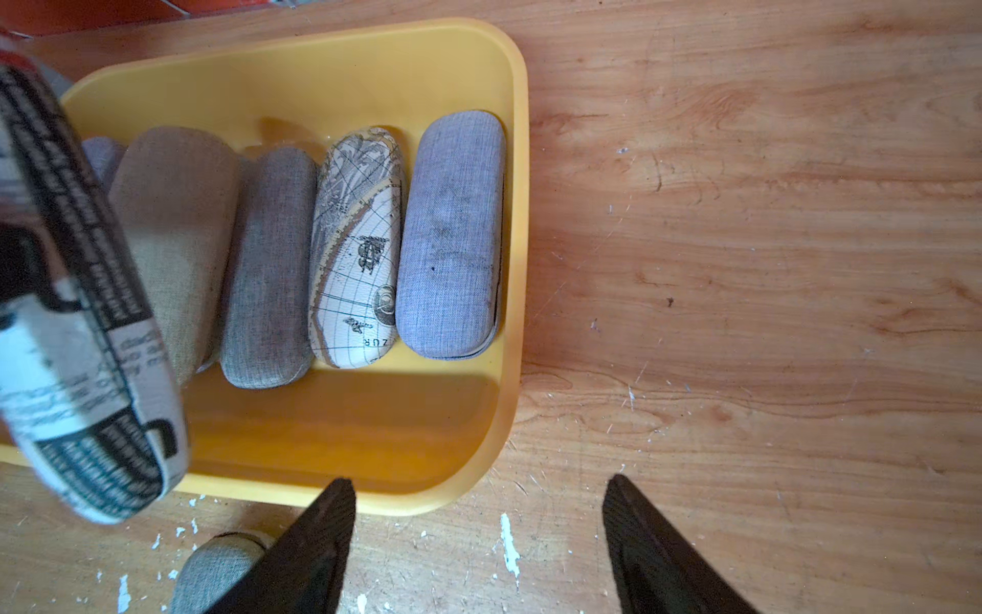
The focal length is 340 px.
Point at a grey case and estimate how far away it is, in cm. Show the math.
Position in the image: (448, 299)
Endpoints: (444, 359), (458, 113)
Size in pixels = √((458 − 444)² + (359 − 113)²) = 246 px
Real size ≈ 15.4 cm
Depth = focal length × real size / size in pixels = 340 × 15.4 / 246 = 21.3 cm
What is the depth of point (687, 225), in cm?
21.9
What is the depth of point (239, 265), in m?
0.227
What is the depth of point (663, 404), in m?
0.196
